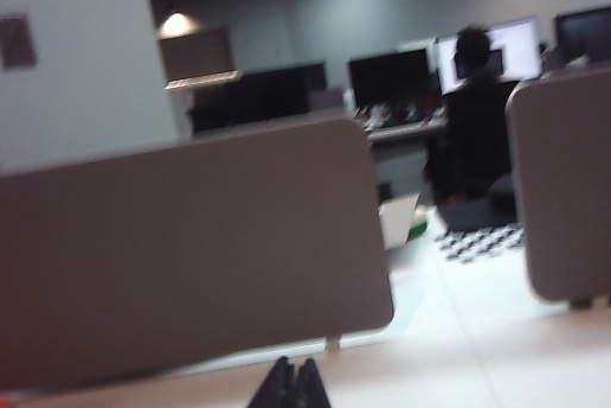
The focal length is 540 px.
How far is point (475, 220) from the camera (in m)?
1.330
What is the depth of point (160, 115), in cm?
252.0
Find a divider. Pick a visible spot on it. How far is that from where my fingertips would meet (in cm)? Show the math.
Where the fingertips would meet: pixel (298, 381), depth ≈ 9.6 cm
Divider: pixel (177, 243), depth ≈ 76.8 cm
Forward = object depth − fingertip depth = 76.8 − 9.6 = 67.2 cm
Right of the fingertips ≈ -23.6 cm
Down from the fingertips ≈ 6.6 cm
Straight-line distance = √(forward² + right² + down²) = √(67.2² + (-23.6)² + 6.6²) = 71.5 cm
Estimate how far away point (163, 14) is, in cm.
564.8
